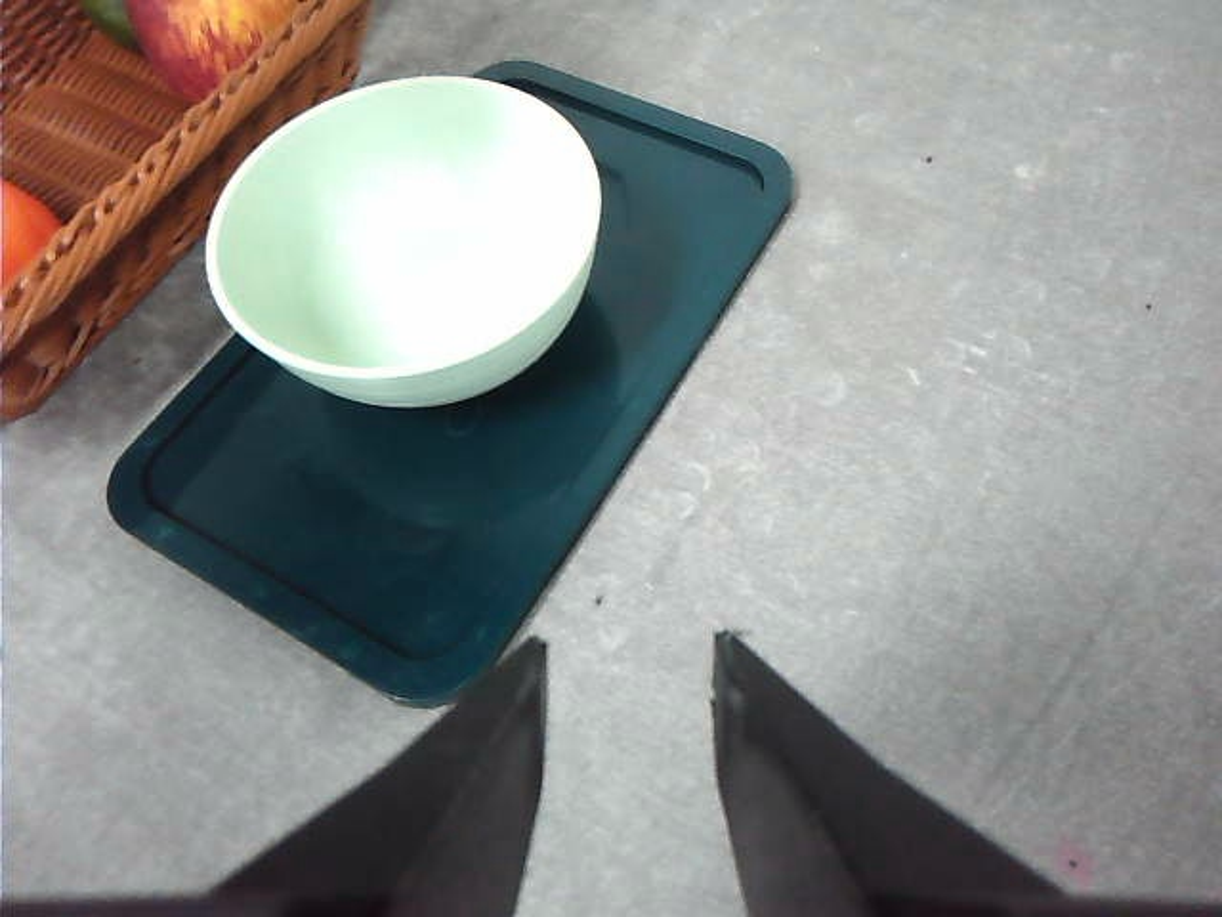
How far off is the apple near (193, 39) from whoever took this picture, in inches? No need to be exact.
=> about 14 inches
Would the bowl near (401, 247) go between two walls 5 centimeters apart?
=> no
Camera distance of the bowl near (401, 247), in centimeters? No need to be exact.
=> about 34 centimeters
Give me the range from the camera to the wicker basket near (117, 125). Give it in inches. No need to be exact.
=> about 16 inches
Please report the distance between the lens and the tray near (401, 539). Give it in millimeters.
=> about 301 millimeters
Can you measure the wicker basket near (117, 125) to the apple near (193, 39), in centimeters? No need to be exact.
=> about 8 centimeters
